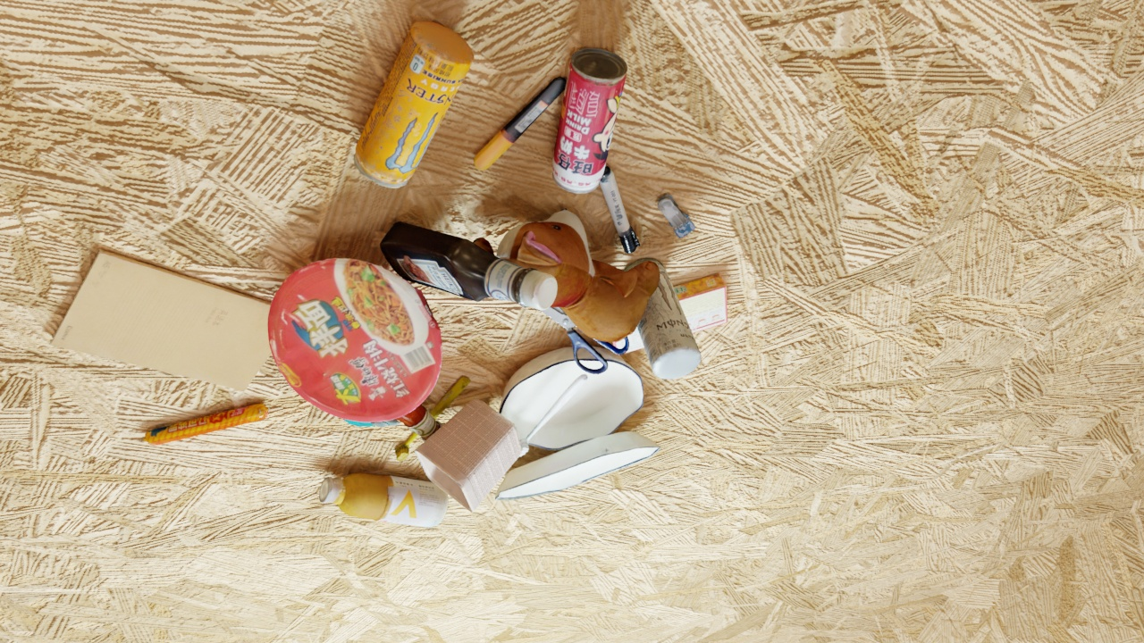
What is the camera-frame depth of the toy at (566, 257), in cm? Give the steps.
Edges: (507, 232), (644, 314)
Real size across the line of sight ≈ 17.4 cm
Size in the image = sqrt((644 - 507)^2 + (314 - 232)^2) = 160 px
Focal length ≈ 820 px
Distance from the camera = focal length * real size / size in the image = 820 * 17.4 / 160 = 89.2 cm
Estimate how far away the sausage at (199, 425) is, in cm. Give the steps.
Edges: (145, 438), (267, 409)
Real size across the line of sight ≈ 15.8 cm
Size in the image = sqrt((267 - 145)^2 + (438 - 409)^2) = 125 px
Distance from the camera = focal length * real size / size in the image = 820 * 15.8 / 125 = 103.6 cm
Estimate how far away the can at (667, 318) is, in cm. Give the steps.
Edges: (636, 260), (683, 376)
Real size across the line of sight ≈ 14.8 cm
Size in the image = sqrt((683 - 636)^2 + (376 - 260)^2) = 125 px
Distance from the camera = focal length * real size / size in the image = 820 * 14.8 / 125 = 97.1 cm
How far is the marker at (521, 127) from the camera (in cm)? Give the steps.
Edges: (563, 77), (476, 168)
Real size across the line of sight ≈ 12.2 cm
Size in the image = sqrt((563 - 476)^2 + (168 - 77)^2) = 126 px
Distance from the camera = focal length * real size / size in the image = 820 * 12.2 / 126 = 79.4 cm
